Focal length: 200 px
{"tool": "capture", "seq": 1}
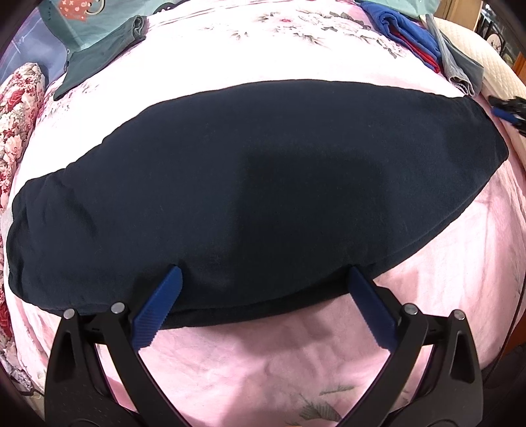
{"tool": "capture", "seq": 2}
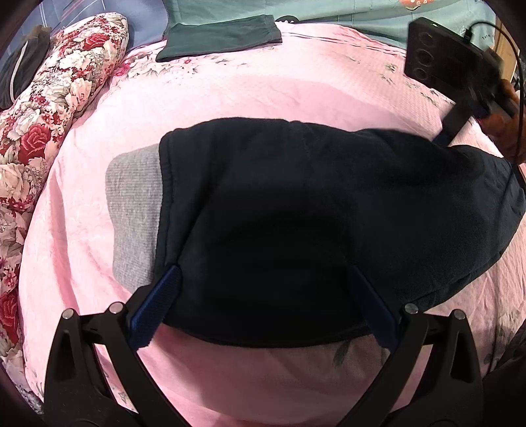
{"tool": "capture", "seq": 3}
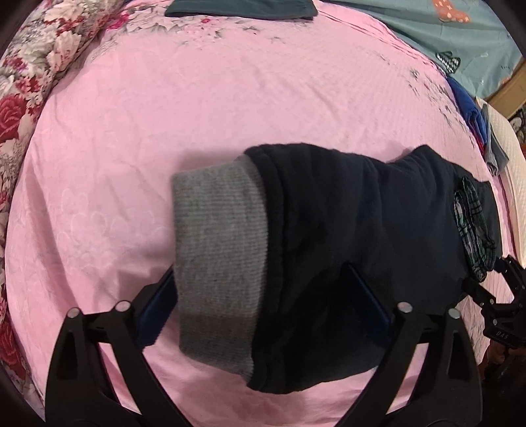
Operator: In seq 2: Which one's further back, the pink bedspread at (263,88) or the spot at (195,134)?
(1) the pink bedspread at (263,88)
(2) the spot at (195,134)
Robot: (1)
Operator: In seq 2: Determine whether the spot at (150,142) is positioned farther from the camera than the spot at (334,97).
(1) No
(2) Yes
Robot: (1)
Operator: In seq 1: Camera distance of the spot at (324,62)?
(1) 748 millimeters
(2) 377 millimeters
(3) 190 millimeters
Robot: (3)
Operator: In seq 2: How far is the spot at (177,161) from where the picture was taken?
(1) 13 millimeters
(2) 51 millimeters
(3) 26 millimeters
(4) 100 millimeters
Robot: (4)
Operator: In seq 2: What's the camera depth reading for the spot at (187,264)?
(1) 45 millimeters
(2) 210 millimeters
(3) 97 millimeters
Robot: (3)
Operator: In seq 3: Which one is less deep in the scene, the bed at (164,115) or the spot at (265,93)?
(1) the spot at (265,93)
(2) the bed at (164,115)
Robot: (2)
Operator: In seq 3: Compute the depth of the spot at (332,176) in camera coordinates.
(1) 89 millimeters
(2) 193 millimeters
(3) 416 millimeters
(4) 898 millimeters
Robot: (1)
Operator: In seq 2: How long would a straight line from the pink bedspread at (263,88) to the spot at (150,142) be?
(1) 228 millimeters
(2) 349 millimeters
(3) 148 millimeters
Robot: (3)
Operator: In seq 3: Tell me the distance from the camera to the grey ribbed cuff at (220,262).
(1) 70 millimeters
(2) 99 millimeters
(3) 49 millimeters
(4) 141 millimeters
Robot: (1)
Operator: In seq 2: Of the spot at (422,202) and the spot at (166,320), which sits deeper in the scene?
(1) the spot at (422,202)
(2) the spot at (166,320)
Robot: (1)
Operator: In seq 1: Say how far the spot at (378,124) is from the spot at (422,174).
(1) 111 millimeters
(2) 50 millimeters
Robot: (2)
